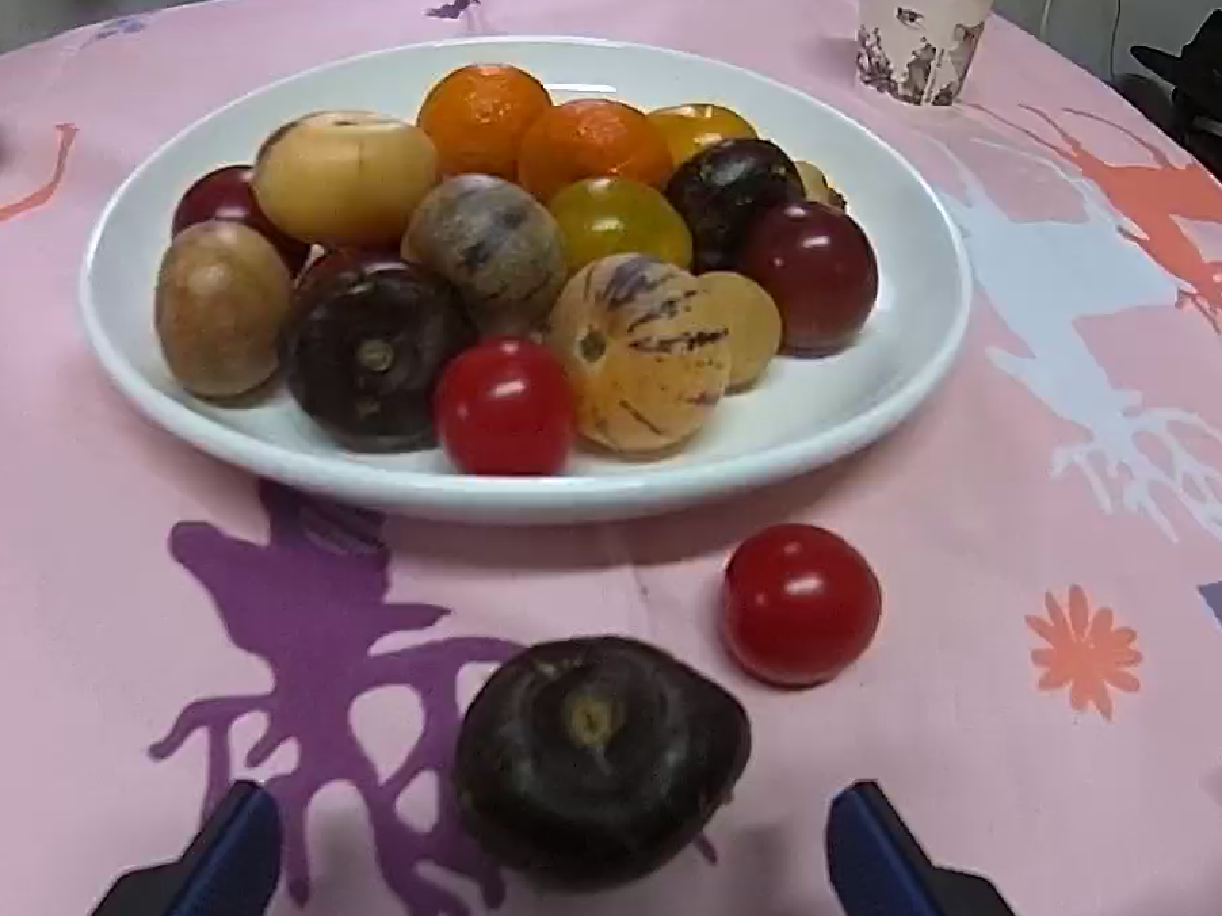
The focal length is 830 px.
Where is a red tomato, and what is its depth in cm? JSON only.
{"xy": [804, 606], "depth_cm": 15.0}
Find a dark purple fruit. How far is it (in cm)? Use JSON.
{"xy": [602, 764], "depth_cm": 12.9}
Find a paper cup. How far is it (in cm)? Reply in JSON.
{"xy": [925, 23], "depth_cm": 29.2}
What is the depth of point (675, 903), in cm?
13.6
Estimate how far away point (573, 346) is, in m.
0.172
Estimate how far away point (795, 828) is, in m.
0.144
